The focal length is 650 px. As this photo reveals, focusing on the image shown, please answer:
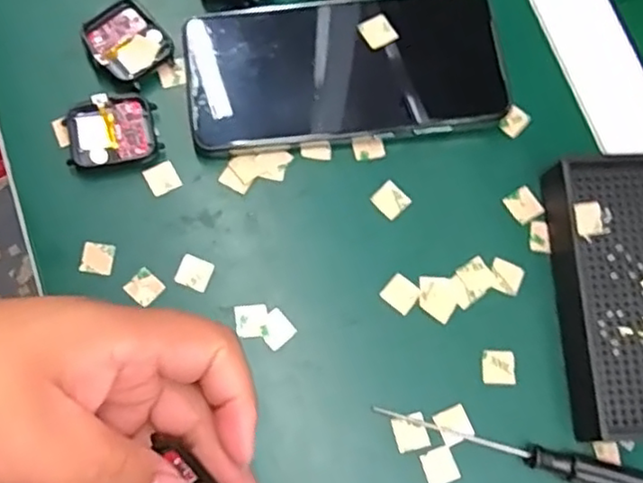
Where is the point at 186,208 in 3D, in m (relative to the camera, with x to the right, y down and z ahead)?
(-0.070, -0.016, 0.329)

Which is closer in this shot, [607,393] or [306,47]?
[607,393]

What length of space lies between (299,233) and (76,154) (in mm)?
120

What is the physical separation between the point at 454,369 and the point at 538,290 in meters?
0.06

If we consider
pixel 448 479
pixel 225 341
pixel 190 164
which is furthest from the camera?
pixel 190 164

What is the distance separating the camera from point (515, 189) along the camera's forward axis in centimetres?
35.2

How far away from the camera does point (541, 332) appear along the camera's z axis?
1.089 feet

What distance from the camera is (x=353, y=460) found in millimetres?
303

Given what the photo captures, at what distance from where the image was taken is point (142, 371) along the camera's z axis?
21.5 cm

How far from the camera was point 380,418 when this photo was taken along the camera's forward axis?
1.016ft

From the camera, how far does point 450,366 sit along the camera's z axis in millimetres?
322

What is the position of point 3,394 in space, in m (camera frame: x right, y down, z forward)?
(-0.098, 0.047, 0.188)

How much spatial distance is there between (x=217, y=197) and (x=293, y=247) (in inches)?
1.84

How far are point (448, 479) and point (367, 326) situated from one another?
0.08m

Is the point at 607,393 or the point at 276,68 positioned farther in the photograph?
the point at 276,68

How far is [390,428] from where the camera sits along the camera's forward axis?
0.31 m

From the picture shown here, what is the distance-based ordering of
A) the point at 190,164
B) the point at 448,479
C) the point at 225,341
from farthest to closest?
the point at 190,164 > the point at 448,479 > the point at 225,341

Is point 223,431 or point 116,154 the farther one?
point 116,154

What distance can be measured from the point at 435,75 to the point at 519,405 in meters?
0.19

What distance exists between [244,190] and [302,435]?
126 millimetres

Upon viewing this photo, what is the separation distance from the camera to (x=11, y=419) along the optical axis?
0.19m

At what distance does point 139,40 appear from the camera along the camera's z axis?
34.5cm

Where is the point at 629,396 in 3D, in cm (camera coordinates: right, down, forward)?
(14.1, 7.3, 31.5)
